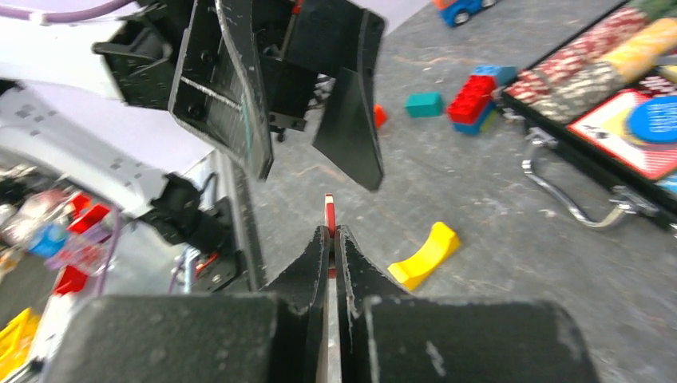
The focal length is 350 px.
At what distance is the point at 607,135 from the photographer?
12.72 inches

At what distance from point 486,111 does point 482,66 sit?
58 mm

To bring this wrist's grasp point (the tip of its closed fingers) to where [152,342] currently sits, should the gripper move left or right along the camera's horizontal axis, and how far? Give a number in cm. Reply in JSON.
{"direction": "left", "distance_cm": 1.6}

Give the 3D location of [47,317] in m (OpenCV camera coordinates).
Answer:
(-0.676, 0.291, 0.798)

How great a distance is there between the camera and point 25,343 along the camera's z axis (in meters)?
0.780

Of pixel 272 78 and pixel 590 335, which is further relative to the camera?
pixel 590 335

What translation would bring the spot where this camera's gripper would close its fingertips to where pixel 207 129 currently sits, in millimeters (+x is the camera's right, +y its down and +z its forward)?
(-70, -52, 38)

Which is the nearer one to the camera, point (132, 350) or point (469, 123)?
point (132, 350)

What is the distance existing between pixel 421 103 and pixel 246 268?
362 mm

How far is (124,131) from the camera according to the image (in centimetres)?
73.9

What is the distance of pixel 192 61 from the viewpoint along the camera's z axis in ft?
0.610

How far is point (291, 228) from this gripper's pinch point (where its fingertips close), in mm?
388

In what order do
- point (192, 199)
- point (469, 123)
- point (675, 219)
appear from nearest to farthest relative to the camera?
point (675, 219)
point (469, 123)
point (192, 199)

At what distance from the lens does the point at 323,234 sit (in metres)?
0.127

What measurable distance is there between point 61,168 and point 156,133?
364 millimetres

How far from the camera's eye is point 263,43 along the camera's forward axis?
8.45 inches

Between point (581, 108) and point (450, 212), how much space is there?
16.9 cm

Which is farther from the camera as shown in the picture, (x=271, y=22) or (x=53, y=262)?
(x=53, y=262)

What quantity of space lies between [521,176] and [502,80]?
0.438 ft

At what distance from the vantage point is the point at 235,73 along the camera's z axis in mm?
177

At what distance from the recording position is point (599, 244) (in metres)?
0.302

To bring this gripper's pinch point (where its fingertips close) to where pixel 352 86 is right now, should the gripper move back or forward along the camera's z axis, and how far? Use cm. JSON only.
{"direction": "forward", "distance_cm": 7.7}

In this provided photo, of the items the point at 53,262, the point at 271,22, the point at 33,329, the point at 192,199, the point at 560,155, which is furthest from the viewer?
the point at 33,329

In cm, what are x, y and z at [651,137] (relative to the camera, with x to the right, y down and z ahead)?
(26.9, -4.7, 29.2)

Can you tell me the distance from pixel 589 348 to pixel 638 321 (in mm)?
41

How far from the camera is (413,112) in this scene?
20.24 inches

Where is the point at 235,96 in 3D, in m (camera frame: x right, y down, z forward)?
(-0.051, -0.048, 0.173)
